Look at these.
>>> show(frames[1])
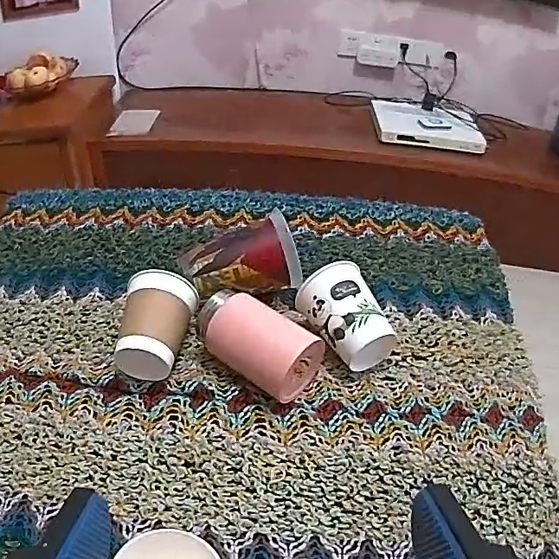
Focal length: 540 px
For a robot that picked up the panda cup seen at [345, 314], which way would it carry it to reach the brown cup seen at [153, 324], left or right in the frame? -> left
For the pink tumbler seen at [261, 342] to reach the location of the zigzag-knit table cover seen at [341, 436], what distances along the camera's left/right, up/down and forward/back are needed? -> right: 6.9 centimetres; down: 8.1 centimetres; forward: 0.8 centimetres
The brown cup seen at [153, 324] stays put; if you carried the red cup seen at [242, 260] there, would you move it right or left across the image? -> left
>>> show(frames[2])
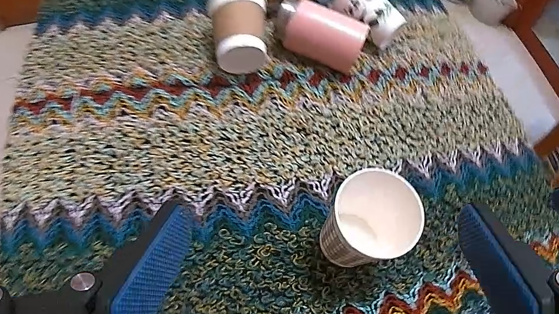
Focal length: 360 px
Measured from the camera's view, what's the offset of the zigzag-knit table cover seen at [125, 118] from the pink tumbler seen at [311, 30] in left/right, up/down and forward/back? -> left: 19.4 centimetres; down: 9.8 centimetres; back: 6.5 centimetres
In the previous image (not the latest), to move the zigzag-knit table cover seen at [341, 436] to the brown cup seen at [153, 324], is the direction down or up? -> up
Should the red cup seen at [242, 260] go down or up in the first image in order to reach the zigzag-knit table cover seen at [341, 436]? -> down
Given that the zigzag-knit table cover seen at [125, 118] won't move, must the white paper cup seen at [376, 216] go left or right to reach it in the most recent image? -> left
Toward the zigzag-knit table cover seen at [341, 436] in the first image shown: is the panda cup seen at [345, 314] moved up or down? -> down
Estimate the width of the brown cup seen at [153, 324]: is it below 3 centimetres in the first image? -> no
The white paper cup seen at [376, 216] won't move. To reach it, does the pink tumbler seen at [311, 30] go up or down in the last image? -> down
